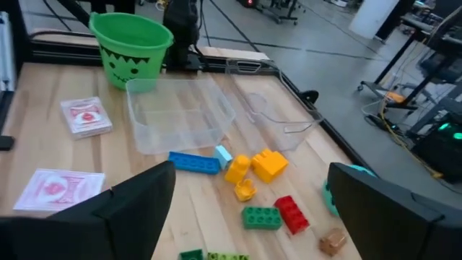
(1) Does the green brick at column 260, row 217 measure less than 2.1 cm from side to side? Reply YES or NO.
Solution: NO
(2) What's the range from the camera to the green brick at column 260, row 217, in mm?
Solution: 397 mm
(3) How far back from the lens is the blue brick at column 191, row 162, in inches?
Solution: 17.9 in
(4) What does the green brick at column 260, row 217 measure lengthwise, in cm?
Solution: 6.7 cm
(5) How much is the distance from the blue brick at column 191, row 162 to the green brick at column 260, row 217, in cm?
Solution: 16.3 cm
